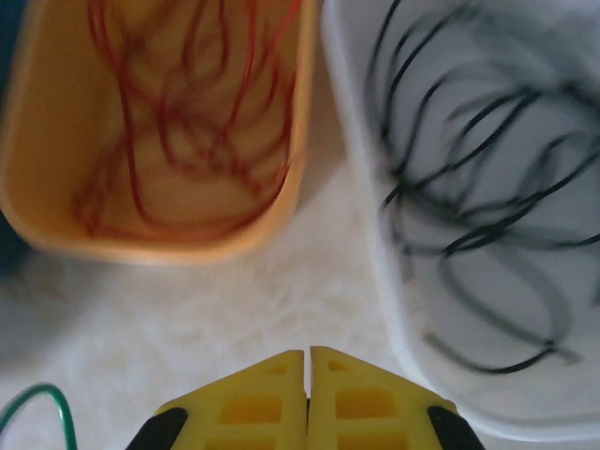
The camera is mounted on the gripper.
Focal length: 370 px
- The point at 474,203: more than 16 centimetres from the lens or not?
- yes
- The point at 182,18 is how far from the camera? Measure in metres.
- around 0.268 metres
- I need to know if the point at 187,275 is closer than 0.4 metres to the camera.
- yes
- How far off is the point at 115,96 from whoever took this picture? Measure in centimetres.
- around 25.9 centimetres
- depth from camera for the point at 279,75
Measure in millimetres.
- around 247 millimetres
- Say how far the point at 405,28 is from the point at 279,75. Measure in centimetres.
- around 8.4 centimetres
